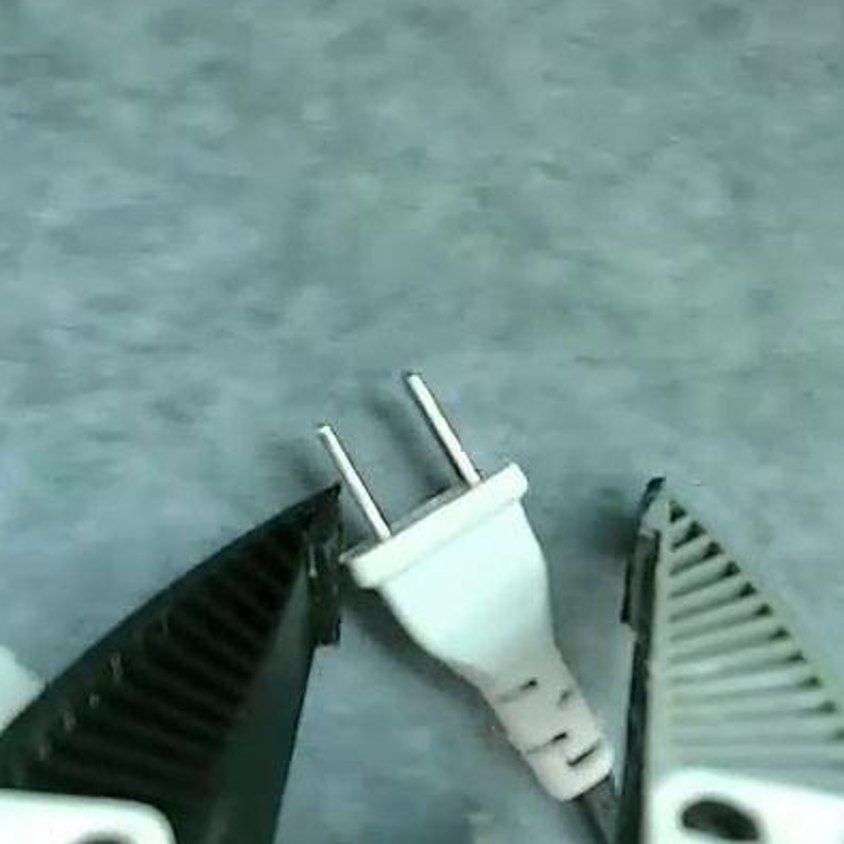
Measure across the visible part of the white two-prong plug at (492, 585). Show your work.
True size: about 2.0 cm
Edges: (394, 616), (547, 568)
Size in pixels = sqrt((547 - 394)^2 + (616 - 568)^2) = 160 px
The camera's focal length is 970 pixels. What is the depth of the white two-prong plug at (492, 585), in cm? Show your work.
Distance = focal length * true size / size in pixels = 970 * 2.0 / 160 = 12.1 cm
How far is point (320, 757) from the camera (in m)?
0.12
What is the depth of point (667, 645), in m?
0.10
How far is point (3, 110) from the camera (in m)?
0.13
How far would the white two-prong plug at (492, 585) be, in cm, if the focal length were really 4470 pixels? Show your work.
Distance = focal length * true size / size in pixels = 4470 * 2.0 / 160 = 55.9 cm
